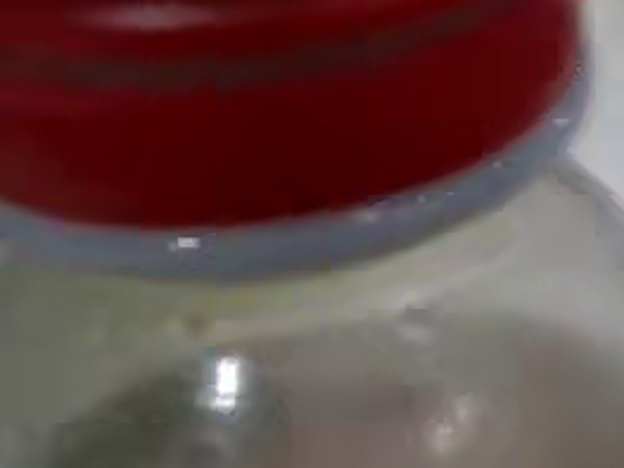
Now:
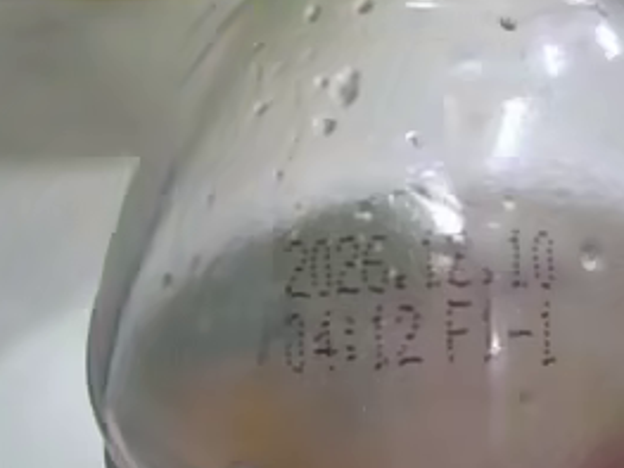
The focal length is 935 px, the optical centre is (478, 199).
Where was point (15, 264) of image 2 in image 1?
out of view
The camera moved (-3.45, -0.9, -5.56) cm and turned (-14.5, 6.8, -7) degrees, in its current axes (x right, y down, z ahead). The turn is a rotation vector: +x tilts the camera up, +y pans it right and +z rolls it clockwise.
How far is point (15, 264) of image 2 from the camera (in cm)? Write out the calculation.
Match in image 1: out of view, so can't triangulate
Depth ≈ 29.5 cm
